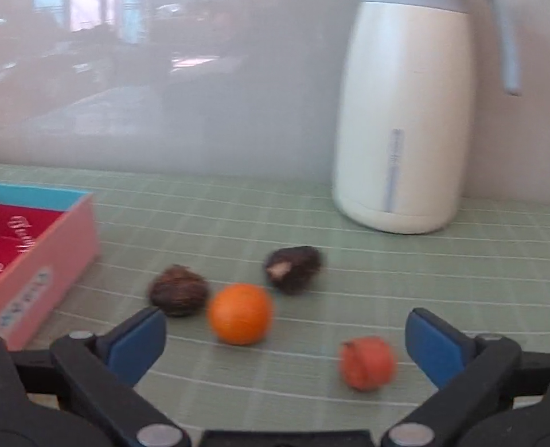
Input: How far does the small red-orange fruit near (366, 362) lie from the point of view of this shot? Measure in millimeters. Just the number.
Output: 207
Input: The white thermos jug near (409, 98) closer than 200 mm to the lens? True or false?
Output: false
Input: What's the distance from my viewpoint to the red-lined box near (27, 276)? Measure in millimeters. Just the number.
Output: 235
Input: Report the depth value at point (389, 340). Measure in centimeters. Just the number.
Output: 25.8
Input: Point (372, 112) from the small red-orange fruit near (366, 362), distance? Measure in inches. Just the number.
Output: 8.5
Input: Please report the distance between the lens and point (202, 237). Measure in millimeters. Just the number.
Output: 370
